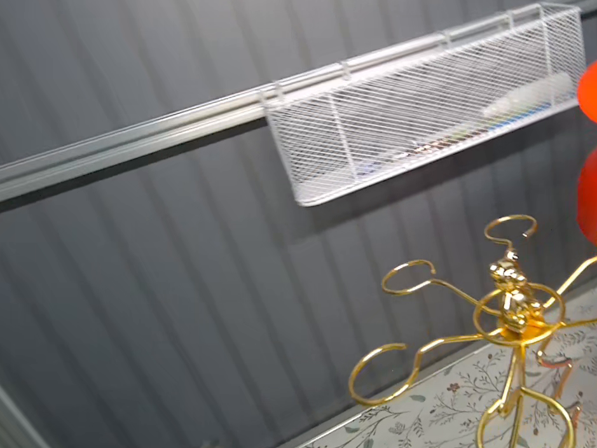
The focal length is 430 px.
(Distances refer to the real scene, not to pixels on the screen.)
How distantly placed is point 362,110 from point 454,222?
0.28m

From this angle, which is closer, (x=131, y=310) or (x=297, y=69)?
(x=297, y=69)

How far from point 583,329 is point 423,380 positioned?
27.1cm

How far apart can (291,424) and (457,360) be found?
28.2 centimetres

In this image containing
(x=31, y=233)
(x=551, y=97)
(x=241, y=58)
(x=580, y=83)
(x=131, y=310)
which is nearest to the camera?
(x=580, y=83)

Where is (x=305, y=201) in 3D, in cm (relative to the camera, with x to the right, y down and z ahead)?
(1.2, -2.3, 48.2)

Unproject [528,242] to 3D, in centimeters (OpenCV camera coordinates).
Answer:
(39.3, 3.0, 66.5)

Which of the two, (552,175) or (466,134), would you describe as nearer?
(466,134)

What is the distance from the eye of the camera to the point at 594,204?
0.33 metres

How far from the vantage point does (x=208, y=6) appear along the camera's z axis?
533 millimetres

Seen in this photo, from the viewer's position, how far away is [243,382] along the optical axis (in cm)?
68.5

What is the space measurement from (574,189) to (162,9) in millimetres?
645

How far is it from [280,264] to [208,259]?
3.62 inches

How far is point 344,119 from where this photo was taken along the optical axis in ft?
1.48

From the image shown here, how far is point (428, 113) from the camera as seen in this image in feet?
1.59

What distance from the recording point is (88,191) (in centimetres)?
58.6

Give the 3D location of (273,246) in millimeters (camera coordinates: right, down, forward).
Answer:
(-27, 29, 627)

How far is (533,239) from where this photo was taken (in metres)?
0.67

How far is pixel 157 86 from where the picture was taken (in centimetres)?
55.7

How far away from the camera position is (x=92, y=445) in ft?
2.25

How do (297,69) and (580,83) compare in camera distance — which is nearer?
(580,83)

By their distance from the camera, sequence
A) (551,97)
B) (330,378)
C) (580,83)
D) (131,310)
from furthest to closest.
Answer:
(330,378), (131,310), (551,97), (580,83)

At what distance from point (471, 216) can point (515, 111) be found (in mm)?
193
